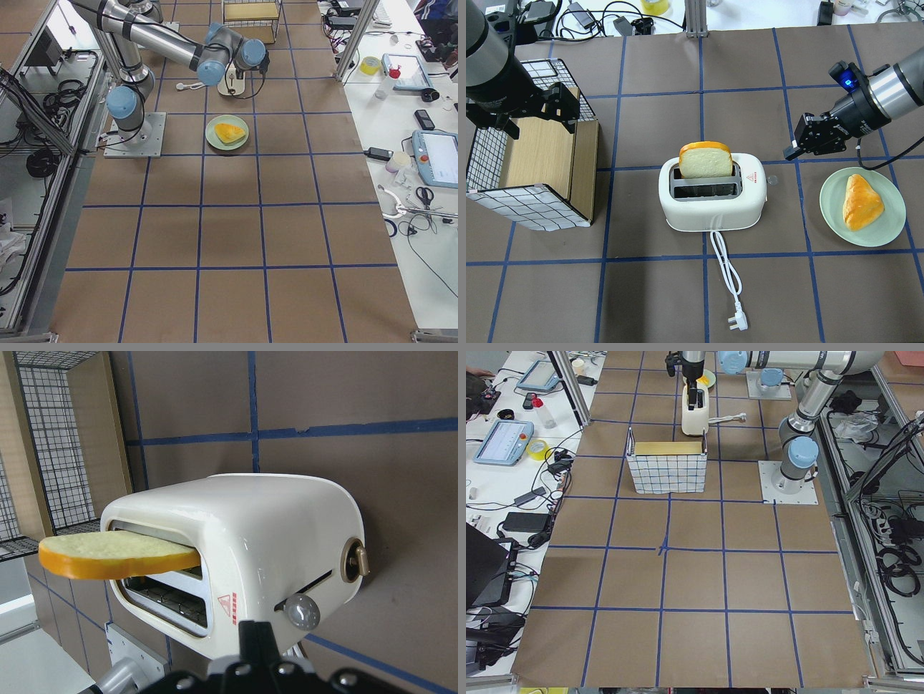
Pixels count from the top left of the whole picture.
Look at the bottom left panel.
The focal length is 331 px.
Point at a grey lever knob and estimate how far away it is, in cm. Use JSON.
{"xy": [301, 612], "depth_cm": 21.4}
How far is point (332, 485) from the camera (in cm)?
30.9
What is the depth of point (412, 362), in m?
0.26
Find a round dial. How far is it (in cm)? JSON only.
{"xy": [356, 561], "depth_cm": 28.5}
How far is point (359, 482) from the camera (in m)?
0.31
